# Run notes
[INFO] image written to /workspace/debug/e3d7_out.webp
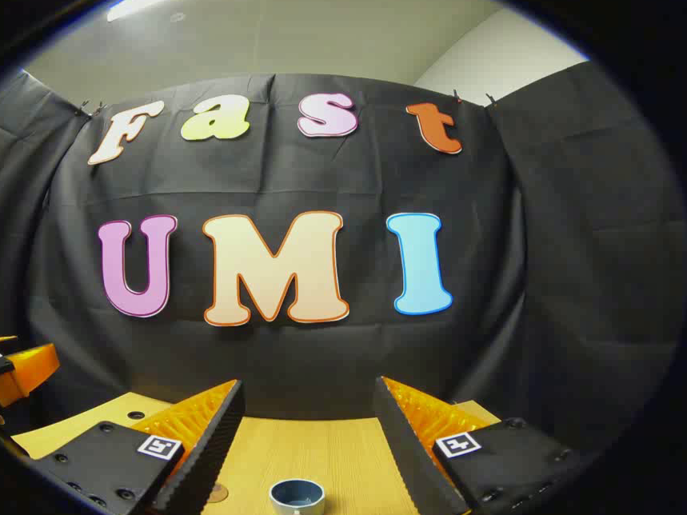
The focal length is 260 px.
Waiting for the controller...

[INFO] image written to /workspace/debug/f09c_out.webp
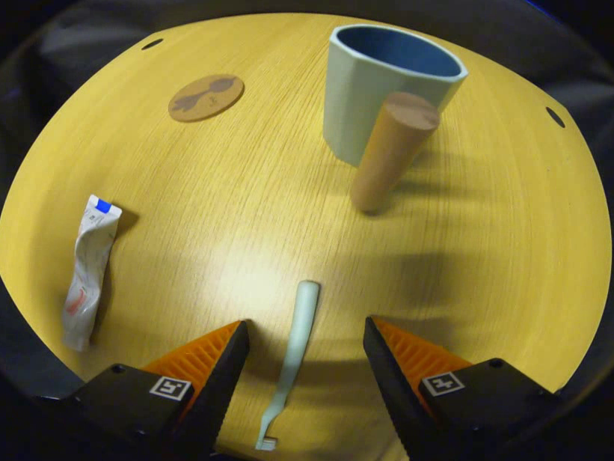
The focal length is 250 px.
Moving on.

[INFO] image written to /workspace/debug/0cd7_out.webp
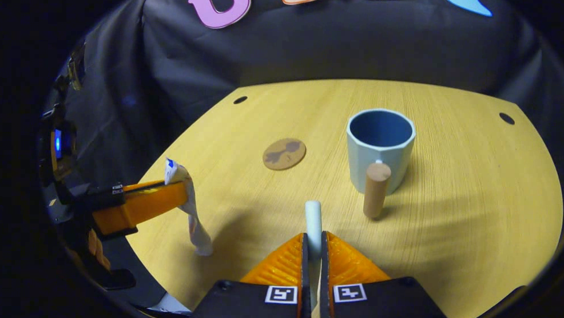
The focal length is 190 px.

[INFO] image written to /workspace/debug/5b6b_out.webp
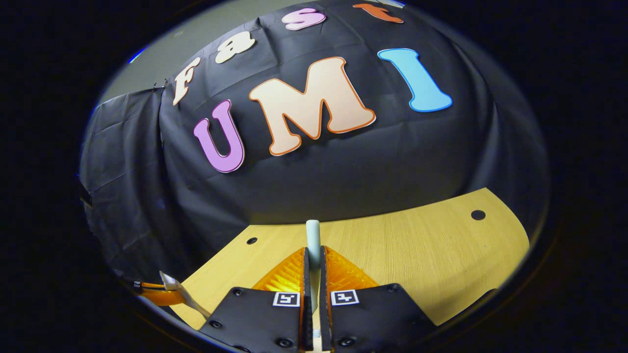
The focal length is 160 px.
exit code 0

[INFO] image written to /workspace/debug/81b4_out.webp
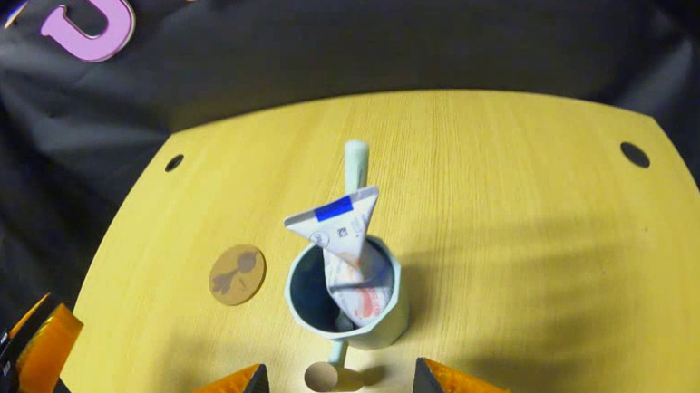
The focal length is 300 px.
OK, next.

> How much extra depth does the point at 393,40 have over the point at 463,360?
Around 198 millimeters deeper.
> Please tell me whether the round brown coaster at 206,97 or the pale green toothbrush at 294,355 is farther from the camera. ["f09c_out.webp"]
The round brown coaster, it's more distant.
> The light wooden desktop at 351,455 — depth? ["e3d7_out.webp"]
Somewhere near 392 millimeters.
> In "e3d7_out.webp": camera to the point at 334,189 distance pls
Looks like 673 millimeters.
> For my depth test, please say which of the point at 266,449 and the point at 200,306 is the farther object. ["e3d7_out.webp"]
My answer is the point at 200,306.
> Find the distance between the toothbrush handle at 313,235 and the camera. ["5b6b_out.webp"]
It's about 135 millimeters away.
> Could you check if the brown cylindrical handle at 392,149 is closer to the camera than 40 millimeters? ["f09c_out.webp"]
no
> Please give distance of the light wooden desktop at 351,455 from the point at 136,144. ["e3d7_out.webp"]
They're about 1136 millimeters apart.
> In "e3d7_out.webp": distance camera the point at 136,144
It's about 533 millimeters away.
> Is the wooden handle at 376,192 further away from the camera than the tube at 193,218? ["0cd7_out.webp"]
no
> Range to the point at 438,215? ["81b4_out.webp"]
302 millimeters from the camera.
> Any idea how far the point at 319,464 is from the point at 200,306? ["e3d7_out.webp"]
approx 517 millimeters
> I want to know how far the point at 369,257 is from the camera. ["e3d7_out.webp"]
About 652 millimeters.
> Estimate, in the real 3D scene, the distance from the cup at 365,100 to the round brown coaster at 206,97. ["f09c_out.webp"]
I get 171 millimeters.
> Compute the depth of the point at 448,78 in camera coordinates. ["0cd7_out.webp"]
Its depth is about 321 millimeters.
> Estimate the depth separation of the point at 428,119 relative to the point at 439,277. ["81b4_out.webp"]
By about 166 millimeters.
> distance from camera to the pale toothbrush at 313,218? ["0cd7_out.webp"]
That's 136 millimeters.
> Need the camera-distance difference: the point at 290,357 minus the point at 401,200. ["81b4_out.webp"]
I'd say -97 millimeters.
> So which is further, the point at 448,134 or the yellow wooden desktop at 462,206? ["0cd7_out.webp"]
It would be the point at 448,134.
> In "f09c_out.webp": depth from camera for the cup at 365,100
101 millimeters from the camera.
